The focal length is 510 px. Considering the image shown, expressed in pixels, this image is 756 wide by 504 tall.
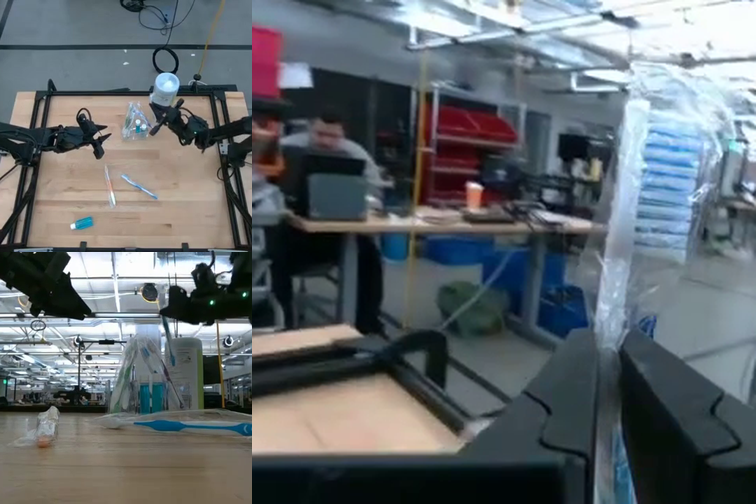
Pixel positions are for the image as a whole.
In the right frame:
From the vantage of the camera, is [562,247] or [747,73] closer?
[562,247]

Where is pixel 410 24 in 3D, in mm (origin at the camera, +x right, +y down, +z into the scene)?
(-850, -2108, 4845)

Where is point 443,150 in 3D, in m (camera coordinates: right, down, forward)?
(-0.532, -0.919, 4.734)

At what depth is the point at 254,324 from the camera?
6.994 feet

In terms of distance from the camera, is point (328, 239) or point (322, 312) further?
point (322, 312)

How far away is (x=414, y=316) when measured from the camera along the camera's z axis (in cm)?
314.8

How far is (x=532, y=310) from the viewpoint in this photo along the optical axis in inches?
125.23

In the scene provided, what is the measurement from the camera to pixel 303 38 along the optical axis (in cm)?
449.0

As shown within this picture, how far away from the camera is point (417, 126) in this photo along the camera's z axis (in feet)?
15.44

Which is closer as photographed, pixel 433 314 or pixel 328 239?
pixel 328 239

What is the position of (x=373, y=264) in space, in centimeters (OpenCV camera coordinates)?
(-64.6, 6.4, 261.8)

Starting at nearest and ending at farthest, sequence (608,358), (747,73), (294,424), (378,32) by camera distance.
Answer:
(608,358) → (294,424) → (747,73) → (378,32)

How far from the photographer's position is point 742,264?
4969mm

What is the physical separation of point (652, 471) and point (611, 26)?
212.26 inches

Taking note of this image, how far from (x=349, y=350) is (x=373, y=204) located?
5.802 ft

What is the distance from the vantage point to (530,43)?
16.574 ft

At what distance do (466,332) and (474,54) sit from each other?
3.11m

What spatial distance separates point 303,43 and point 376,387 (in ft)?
15.07

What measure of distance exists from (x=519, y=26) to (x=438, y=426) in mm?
4926

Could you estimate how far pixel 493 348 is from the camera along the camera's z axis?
2.93 meters

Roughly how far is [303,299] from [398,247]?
1.25m

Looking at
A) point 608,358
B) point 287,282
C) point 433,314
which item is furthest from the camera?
point 433,314

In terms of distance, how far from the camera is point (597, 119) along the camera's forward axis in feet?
17.52
